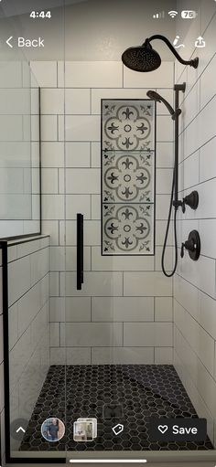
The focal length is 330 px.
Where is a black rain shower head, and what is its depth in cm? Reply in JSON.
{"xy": [150, 56], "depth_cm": 208.7}
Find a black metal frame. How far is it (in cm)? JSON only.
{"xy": [154, 175], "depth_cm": 235.7}
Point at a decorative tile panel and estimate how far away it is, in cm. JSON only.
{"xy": [127, 176], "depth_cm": 235.5}
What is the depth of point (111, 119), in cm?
235.1
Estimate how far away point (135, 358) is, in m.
2.42
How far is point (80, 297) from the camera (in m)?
2.43
